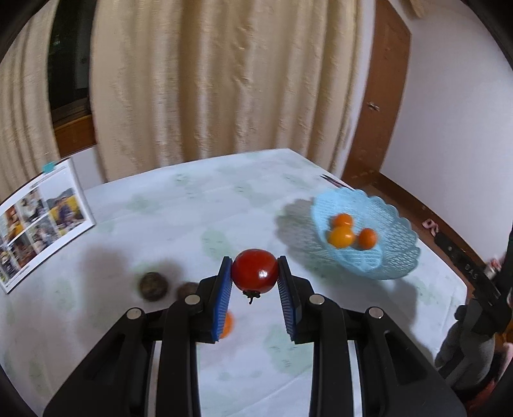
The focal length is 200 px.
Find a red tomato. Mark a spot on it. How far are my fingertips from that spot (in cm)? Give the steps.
Where the fingertips would meet: at (253, 262), depth ≈ 13.1 cm
Red tomato: at (255, 267), depth ≈ 10.6 cm
Forward = object depth - fingertip depth = 10.6 - 13.1 = -2.5 cm
Right of the fingertips ≈ 0.1 cm
Down from the fingertips ≈ -0.4 cm
Total distance = √(forward² + right² + down²) = √((-2.5)² + 0.1² + (-0.4)²) = 2.5 cm
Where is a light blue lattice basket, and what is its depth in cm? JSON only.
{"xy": [394, 257], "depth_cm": 28.3}
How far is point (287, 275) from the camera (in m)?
0.098
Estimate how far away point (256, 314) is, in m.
0.218
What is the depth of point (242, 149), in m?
0.738
